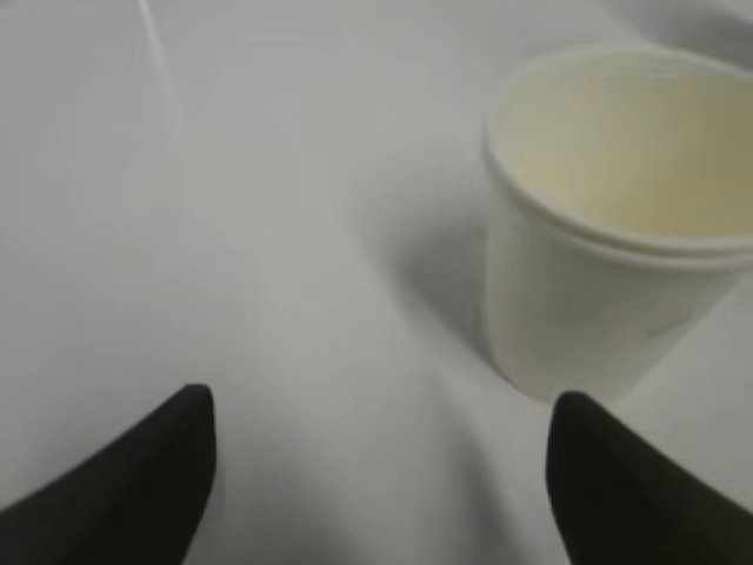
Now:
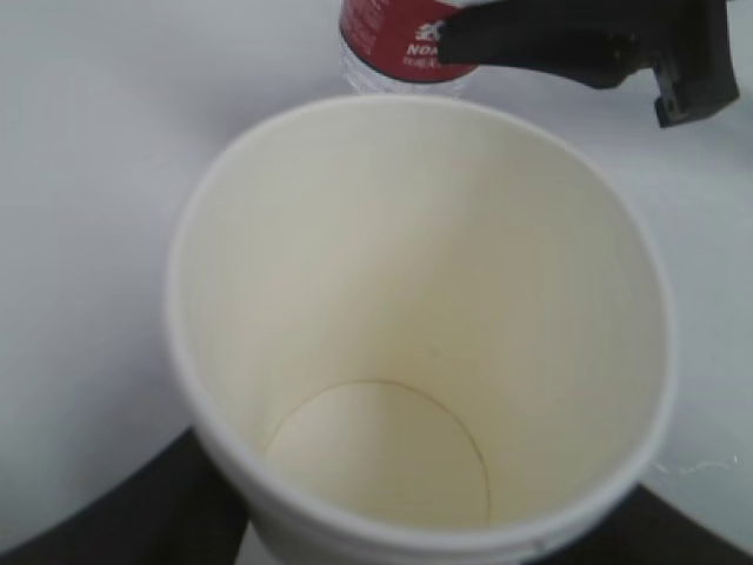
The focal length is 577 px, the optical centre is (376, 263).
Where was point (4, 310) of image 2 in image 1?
[309, 111]
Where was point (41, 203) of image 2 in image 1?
[334, 63]
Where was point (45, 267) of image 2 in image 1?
[333, 94]
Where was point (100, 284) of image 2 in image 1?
[364, 104]
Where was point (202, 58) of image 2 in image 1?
out of view
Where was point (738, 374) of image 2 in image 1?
out of view
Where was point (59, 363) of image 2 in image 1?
[336, 138]
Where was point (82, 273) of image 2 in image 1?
[354, 99]
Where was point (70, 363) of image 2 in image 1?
[342, 139]
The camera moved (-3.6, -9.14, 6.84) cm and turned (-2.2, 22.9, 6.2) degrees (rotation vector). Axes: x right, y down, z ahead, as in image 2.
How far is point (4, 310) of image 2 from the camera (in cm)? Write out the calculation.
In image 1: (309, 111)
Lens distortion: small
Without the rotation = (309, 111) rotated by (2.2, -22.9, -6.2) degrees = (26, 86)
Shift in y = 86 - 310 = -224 px
Pixels from centre = 86 - 263 = -177 px
Depth = (focal length * move down - pixels from centre * move ahead) / shift = (577 * (-9.14) - (-177) * 6.84) / (-224) = (-5273.78 - (-1210.68)) / (-224) = -4063.1 / (-224) = 18.1 cm
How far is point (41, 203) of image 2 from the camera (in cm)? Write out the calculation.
In image 1: (334, 63)
Lens distortion: small
Without the rotation = (334, 63) rotated by (2.2, -22.9, -6.2) degrees = (51, 30)
Shift in y = 30 - 203 = -173 px
Pixels from centre = 30 - 263 = -233 px
Depth = (focal length * move down - pixels from centre * move ahead) / shift = (577 * (-9.14) - (-233) * 6.84) / (-173) = (-5273.78 - (-1593.72)) / (-173) = -3680.06 / (-173) = 21.3 cm
